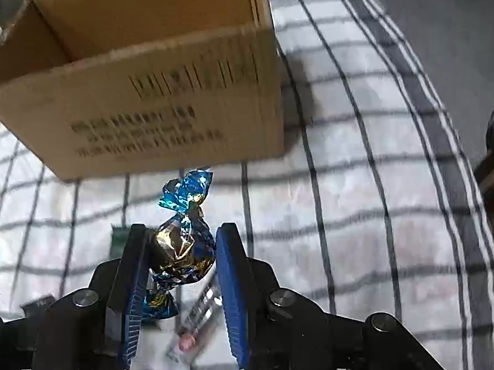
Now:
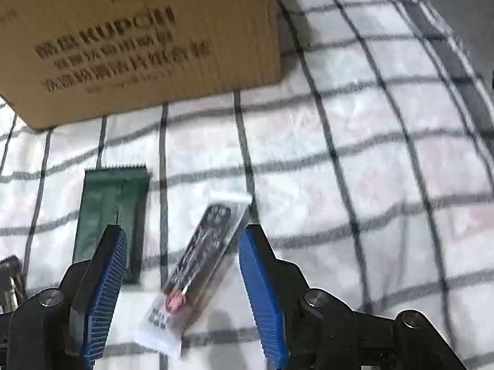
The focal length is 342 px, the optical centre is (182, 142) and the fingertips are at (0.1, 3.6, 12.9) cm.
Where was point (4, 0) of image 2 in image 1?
[43, 90]
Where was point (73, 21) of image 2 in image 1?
[106, 110]
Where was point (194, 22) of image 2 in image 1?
[211, 116]
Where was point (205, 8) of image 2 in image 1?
[221, 107]
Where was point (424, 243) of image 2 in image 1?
[388, 305]
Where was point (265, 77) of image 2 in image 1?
[269, 152]
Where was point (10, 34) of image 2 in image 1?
[48, 115]
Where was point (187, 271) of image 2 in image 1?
[197, 319]
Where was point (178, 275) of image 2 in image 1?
[190, 321]
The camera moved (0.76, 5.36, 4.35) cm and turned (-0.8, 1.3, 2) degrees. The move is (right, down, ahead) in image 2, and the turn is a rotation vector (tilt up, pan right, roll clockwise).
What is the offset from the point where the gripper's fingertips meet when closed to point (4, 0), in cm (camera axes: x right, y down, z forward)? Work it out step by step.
Match in image 1: (43, 90)
Lens distortion: too large to triangulate
Estimated depth ≈ 18.3 cm
Right of the camera ≈ -11.4 cm
Down from the camera ≈ -9.1 cm
Offset = (right, down, depth) − fingertips = (-11.4, -9.1, 18.3) − (0.1, 3.6, 12.9) = (-11.5, -12.7, 5.4) cm
Between the fingers? no
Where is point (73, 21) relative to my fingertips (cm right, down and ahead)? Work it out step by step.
Match in image 1: (106, 110)
Lens distortion: too large to triangulate
Estimated depth ≈ 20.3 cm
Right of the camera ≈ -7.0 cm
Down from the camera ≈ -7.8 cm
Offset = (right, down, depth) − fingertips = (-7.0, -7.8, 20.3) − (0.1, 3.6, 12.9) = (-7.1, -11.4, 7.4) cm
Between the fingers? no
